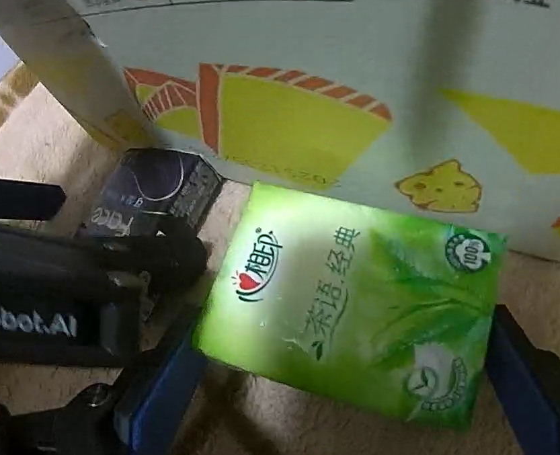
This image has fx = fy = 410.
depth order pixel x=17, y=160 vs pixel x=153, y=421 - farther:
Pixel x=17, y=160.
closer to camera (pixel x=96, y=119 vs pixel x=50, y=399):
Pixel x=50, y=399.
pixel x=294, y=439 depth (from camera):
11.2 centimetres.
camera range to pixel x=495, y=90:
6.3 centimetres.
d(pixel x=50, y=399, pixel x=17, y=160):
16.1 centimetres.
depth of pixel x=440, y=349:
9.3 centimetres.
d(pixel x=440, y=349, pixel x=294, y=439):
5.2 centimetres.
